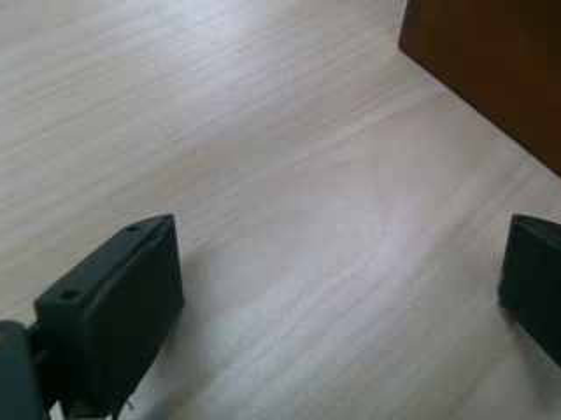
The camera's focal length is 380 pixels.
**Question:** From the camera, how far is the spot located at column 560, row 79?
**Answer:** 0.12 metres.

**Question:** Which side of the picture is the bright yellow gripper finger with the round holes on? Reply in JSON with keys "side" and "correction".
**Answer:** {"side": "left", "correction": "The gripper finger with the round holes is black, not bright yellow."}

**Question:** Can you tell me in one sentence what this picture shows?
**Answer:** Two dark gripper fingers are held open over a pale wood-grain surface, with part of a dark brown object in the top right corner.

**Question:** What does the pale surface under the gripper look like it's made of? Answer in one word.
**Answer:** Wood

